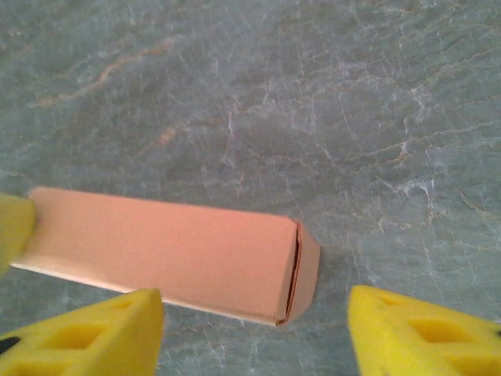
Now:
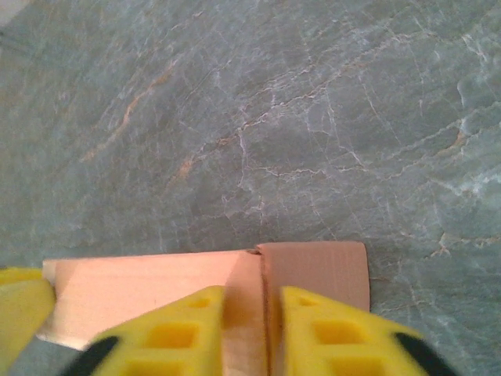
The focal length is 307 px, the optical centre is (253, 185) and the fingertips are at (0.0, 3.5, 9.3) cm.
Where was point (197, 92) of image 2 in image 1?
[193, 73]
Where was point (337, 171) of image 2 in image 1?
[310, 162]
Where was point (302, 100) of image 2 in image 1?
[291, 103]
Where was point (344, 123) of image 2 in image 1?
[322, 127]
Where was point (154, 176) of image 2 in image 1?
[128, 138]
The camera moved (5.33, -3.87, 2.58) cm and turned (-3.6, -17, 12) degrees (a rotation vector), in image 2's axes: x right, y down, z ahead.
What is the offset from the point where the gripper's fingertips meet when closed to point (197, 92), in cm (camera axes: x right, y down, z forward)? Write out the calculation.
In image 1: (193, 73)
Lens distortion: small
With the camera's turn undone = (193, 73) rotated by (3.6, 17, -12) degrees = (260, 59)
Disparity in x = 260 - 197 = 63 px
Pixels from centre = 260 - 253 = 7 px
Depth = (focal length · move right - pixels from centre · move ahead) / disparity = (307 · 5.33 - 7 · 2.58) / 63 = (1636.31 - 18.06) / 63 = 1618.25 / 63 = 25.7 cm
Right of the camera = (x - centre x) · depth / focal length = (197 - 253) · 25.7 / 307 = -4.7 cm
Down from the camera = (y - centre y) · depth / focal length = (92 - 185) · 25.7 / 307 = -7.8 cm
Offset = (right, down, depth) - fingertips = (-4.7, -7.8, 25.7) - (0.0, 3.5, 9.3) = (-4.7, -11.3, 16.4) cm
Between the fingers? no
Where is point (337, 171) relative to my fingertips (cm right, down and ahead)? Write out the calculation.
In image 1: (310, 162)
Lens distortion: small
With the camera's turn undone = (310, 162) rotated by (3.6, 17, -12) degrees = (404, 116)
Disparity in x = 404 - 337 = 67 px
Pixels from centre = 404 - 253 = 151 px
Depth = (focal length · move right - pixels from centre · move ahead) / disparity = (307 · 5.33 - 151 · 2.58) / 67 = (1636.31 - 389.58) / 67 = 1246.73 / 67 = 18.6 cm
Right of the camera = (x - centre x) · depth / focal length = (337 - 253) · 18.6 / 307 = 5.1 cm
Down from the camera = (y - centre y) · depth / focal length = (171 - 185) · 18.6 / 307 = -0.8 cm
Offset = (right, down, depth) - fingertips = (5.1, -0.8, 18.6) - (0.0, 3.5, 9.3) = (5.1, -4.3, 9.3) cm
Between the fingers? no
